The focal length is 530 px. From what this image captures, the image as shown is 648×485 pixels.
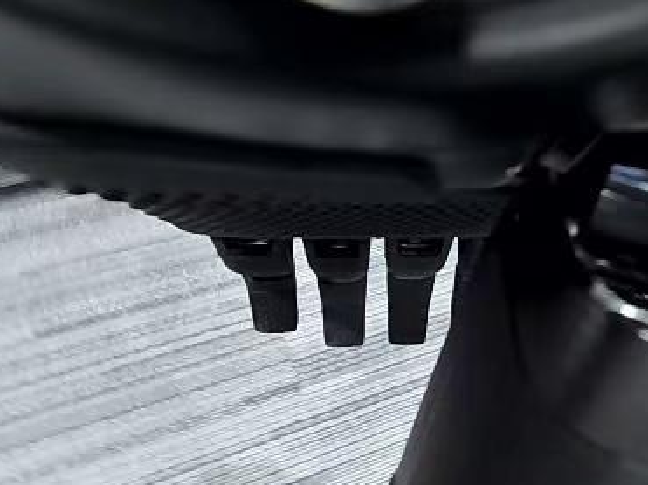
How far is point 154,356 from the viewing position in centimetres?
61.5

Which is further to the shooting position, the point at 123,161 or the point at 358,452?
the point at 358,452

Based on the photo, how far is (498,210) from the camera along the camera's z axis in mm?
78

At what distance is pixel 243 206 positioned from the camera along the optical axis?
0.081 meters

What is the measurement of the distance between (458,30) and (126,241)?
25.59 inches

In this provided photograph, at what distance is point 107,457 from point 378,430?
0.941 feet

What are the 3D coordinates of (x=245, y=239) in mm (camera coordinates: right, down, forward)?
(-15, 0, 107)

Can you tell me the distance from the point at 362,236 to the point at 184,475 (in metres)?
0.564

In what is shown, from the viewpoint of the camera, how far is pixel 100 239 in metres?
0.659

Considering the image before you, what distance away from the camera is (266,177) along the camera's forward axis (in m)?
0.069

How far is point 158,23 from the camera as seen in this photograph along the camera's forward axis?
56 mm

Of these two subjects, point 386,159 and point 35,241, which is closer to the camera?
point 386,159

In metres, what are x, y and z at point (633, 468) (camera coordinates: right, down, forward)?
(0.036, 0.027, 0.056)

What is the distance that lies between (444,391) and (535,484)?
0.73 inches

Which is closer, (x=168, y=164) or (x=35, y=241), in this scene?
(x=168, y=164)

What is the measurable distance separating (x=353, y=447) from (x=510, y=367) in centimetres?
55.4

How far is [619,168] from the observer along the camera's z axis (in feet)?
0.194

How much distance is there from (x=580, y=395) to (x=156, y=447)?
0.600m

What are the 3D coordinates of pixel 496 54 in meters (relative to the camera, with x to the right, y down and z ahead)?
(0.017, -0.018, 0.052)

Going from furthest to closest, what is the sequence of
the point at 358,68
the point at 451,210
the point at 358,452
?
the point at 358,452, the point at 451,210, the point at 358,68

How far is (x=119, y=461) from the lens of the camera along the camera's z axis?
0.580m

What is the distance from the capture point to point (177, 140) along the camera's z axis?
6.6 cm

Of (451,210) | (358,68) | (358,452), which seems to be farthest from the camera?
(358,452)
